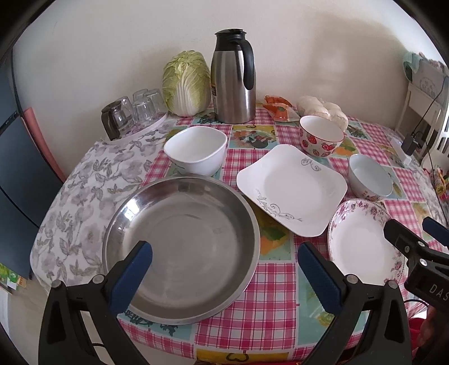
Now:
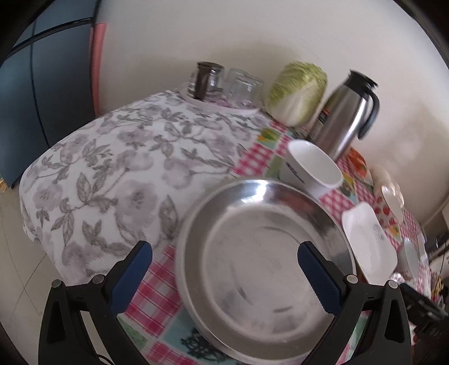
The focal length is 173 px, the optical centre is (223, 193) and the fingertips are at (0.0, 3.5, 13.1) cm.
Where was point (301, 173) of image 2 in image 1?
[178, 163]
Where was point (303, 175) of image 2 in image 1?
[179, 164]
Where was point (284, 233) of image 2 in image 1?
[178, 216]
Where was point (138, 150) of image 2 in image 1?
[84, 205]
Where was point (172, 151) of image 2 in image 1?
[102, 194]
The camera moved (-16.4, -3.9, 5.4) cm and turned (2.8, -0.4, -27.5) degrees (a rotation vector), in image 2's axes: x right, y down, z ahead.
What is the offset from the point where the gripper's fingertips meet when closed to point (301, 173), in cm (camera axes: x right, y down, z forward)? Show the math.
Same point in image 1: (178, 163)
Lens distortion: too large to triangulate
Depth ≈ 23.7 cm
Right of the camera ≈ 11.6 cm
Down from the camera ≈ -2.8 cm
From the fingertips = (right, down, depth) − fingertips = (11.6, -2.8, 23.7) − (0.0, 3.5, 13.1) = (11.6, -6.3, 10.6) cm
Is that point where the fingertips would close? no
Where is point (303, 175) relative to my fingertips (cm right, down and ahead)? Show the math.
Same point in image 1: (179, 164)
Lens distortion: too large to triangulate
Depth ≈ 23.5 cm
Right of the camera ≈ 11.8 cm
Down from the camera ≈ -2.5 cm
From the fingertips = (right, down, depth) − fingertips = (11.8, -2.5, 23.5) − (0.0, 3.5, 13.1) = (11.8, -6.0, 10.4) cm
Is that point where the fingertips would close? no
